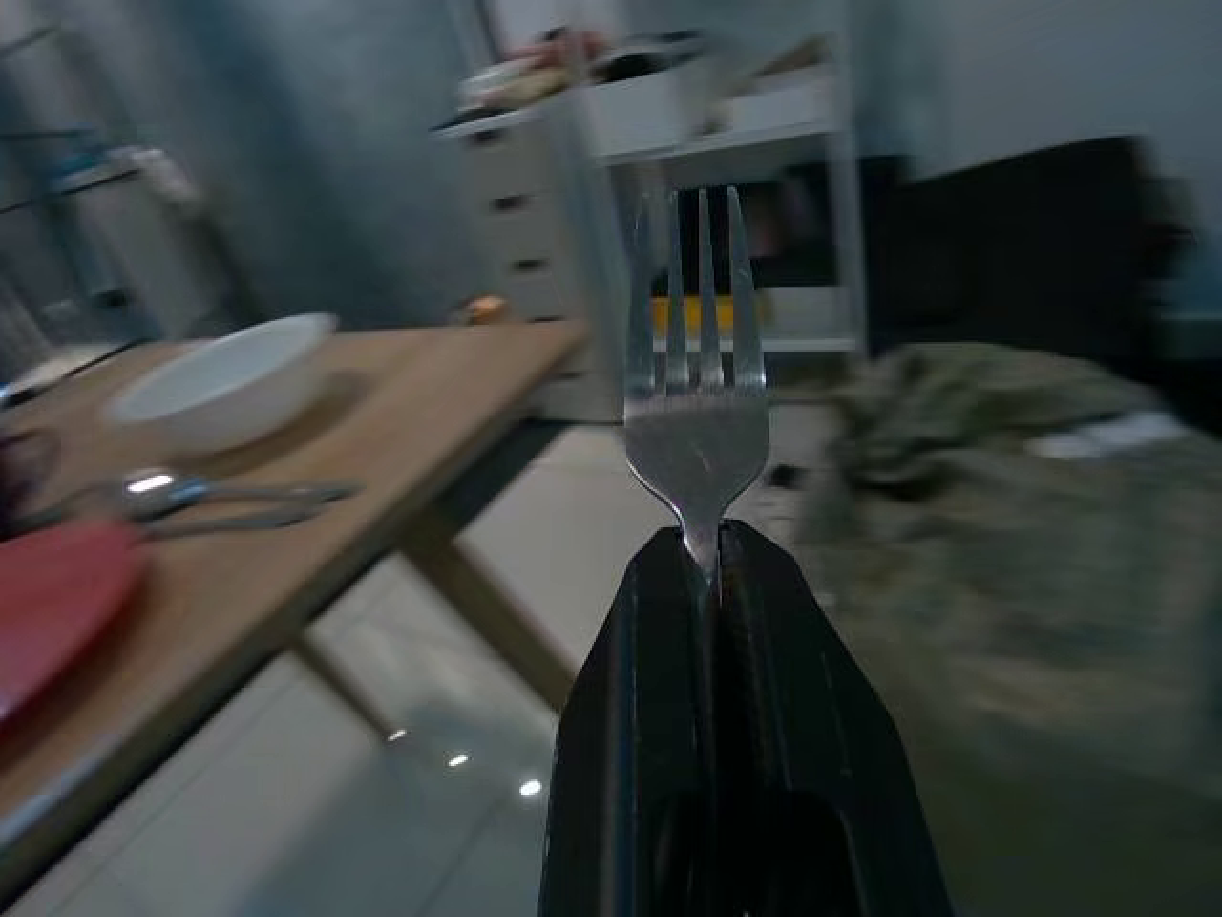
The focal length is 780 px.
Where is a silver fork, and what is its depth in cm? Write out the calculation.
Position in the image: (694, 430)
Edge pixels: (624, 396), (765, 386)
Span in the image = √((765 − 624)² + (396 − 386)²) = 141 px
Physical span ≈ 2.3 cm
Distance from the camera = focal length × physical span / span in the image = 780 × 2.3 / 141 = 12.7 cm
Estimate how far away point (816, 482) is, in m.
0.755
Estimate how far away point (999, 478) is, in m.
0.664
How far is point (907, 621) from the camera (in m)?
0.626
